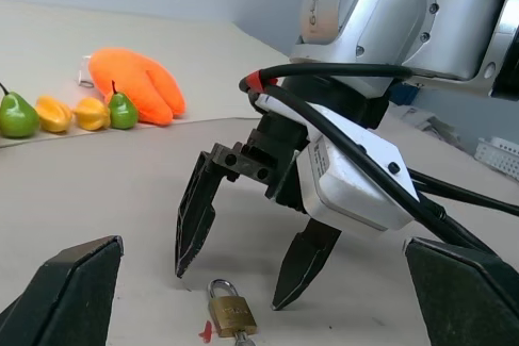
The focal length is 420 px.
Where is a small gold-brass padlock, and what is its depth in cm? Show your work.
Position in the image: (230, 313)
Edge pixels: (211, 316), (247, 302)
Size in pixels = sqrt((247 - 211)^2 + (316 - 302)^2) = 39 px
Physical size: about 2.4 cm
Depth = focal length * physical size / size in pixels = 420 * 2.4 / 39 = 25.8 cm
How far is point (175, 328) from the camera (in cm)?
24.0
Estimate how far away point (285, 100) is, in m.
0.197
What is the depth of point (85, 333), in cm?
7.8
